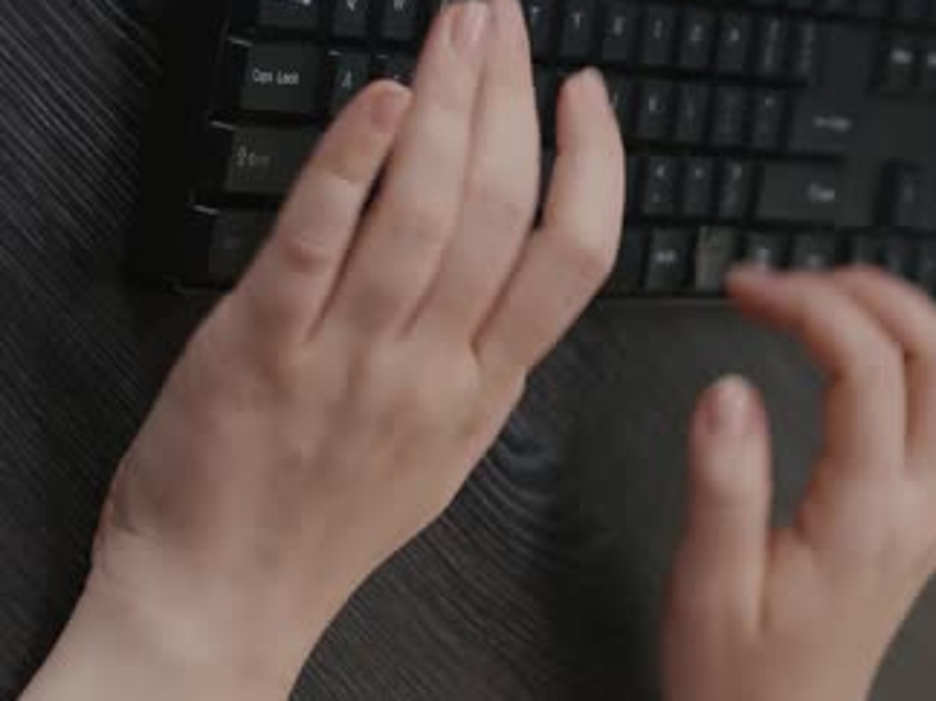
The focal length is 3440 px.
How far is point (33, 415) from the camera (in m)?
1.096
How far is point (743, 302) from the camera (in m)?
1.221
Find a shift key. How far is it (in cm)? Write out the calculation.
Position in the image: (256, 157)
Edge pixels: (207, 163), (314, 146)
Size in pixels = sqrt((314 - 207)^2 + (163 - 146)^2) = 108 px
Actual size: about 3.5 cm
Distance from the camera = focal length * actual size / size in pixels = 3440 * 3.5 / 108 = 111.5 cm
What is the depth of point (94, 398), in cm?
110.8
